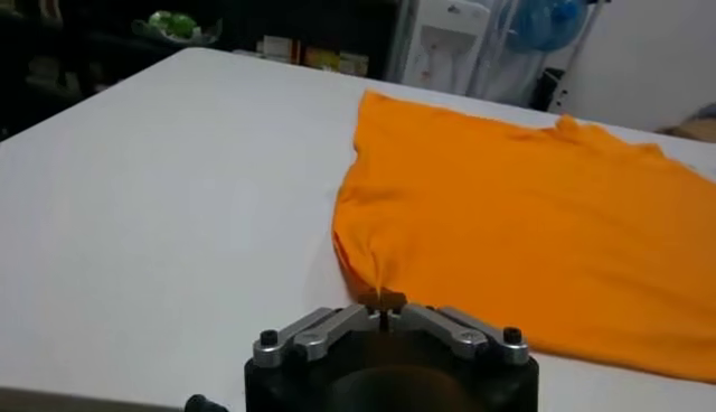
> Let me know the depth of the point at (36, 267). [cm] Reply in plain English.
From the lens, the point at (36, 267) is about 22.9cm away.
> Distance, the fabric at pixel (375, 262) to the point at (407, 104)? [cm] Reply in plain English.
The distance separating the fabric at pixel (375, 262) and the point at (407, 104) is roughly 35.9cm.
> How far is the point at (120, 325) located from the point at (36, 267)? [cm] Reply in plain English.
Taking depth into account, the point at (120, 325) and the point at (36, 267) are 7.7cm apart.
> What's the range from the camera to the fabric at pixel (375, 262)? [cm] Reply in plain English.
Measured from the camera, the fabric at pixel (375, 262) is 27.6cm away.
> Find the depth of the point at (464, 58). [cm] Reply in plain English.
The depth of the point at (464, 58) is 156.9cm.
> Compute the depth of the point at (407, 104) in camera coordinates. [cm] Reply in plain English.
The point at (407, 104) has a depth from the camera of 56.7cm.
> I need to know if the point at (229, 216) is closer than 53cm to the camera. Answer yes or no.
Yes
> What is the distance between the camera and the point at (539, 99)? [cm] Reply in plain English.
In camera coordinates, the point at (539, 99) has a depth of 187.5cm.
